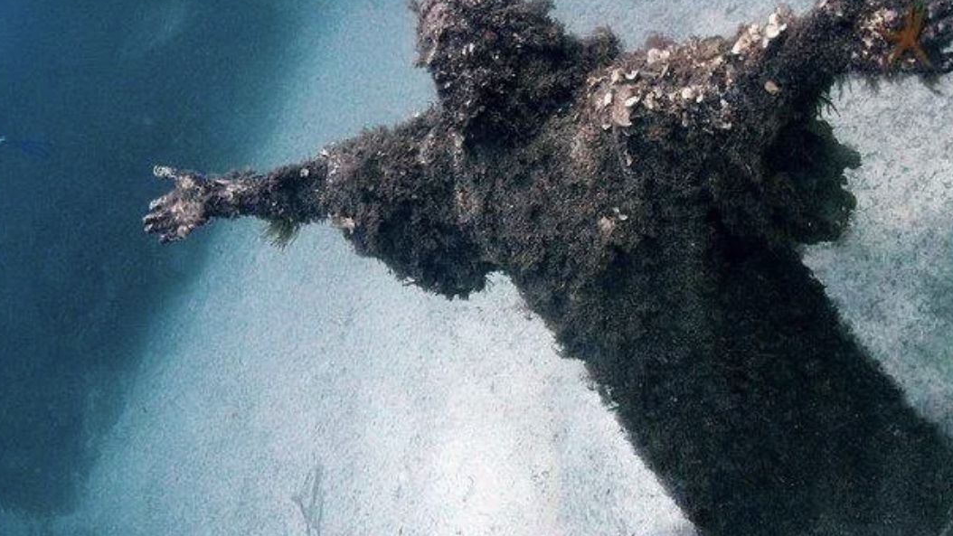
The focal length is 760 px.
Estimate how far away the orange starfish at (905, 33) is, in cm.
312.7
